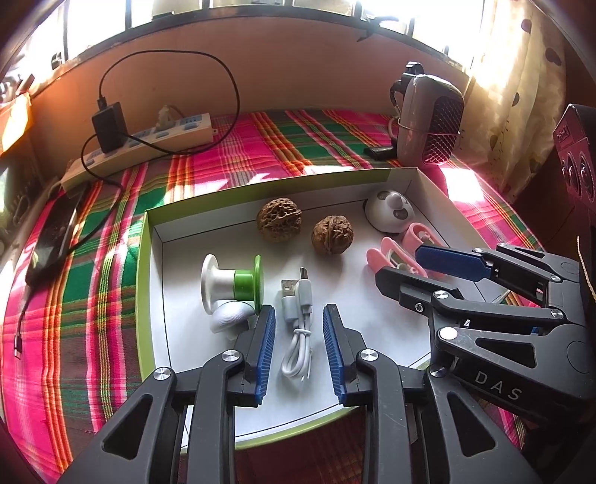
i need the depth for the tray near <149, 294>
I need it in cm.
Somewhere near 10.9 cm.
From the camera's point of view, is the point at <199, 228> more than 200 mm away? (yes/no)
no
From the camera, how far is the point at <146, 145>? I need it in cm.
22.8 cm from the camera.
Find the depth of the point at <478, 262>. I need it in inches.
Maybe 4.5 in.
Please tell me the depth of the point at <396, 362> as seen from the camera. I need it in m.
The point at <396, 362> sits about 0.118 m away.
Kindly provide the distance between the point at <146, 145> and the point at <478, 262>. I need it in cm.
About 36.3 cm, straight-line.
